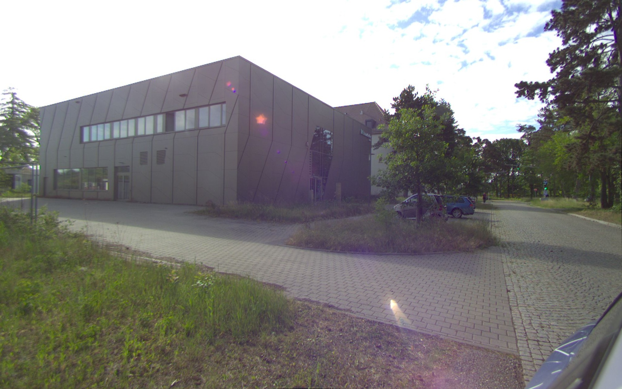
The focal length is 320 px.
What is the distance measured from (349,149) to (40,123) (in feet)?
116

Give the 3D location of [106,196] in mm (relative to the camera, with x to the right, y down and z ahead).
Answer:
(-18388, 482, 29512)

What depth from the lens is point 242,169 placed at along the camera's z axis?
2194 cm

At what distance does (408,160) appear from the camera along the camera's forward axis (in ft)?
39.7

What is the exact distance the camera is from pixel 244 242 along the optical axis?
29.2 ft

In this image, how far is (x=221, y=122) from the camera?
85.1ft

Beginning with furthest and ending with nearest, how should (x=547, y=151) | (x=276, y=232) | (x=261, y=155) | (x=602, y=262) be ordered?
(x=547, y=151)
(x=261, y=155)
(x=276, y=232)
(x=602, y=262)

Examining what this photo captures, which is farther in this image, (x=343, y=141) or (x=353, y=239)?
(x=343, y=141)

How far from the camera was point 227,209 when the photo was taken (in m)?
16.4

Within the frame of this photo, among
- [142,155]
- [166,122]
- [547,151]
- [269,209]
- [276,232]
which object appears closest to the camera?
[276,232]

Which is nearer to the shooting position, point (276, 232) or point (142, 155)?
point (276, 232)

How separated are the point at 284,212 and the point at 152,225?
5.85 metres

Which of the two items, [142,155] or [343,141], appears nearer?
[142,155]

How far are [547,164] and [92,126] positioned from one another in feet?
152

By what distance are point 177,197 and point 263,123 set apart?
855 centimetres

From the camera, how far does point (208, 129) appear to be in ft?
75.3

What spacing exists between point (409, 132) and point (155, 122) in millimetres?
21663

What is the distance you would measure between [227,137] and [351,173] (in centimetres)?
1991

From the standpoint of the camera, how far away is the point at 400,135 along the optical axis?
44.3 ft

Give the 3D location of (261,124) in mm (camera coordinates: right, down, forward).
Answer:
(-3351, -4714, 23873)

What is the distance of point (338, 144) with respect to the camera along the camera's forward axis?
35545 mm

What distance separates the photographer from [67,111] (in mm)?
33489

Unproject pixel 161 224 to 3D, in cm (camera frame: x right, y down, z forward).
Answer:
(-571, 127, 1263)
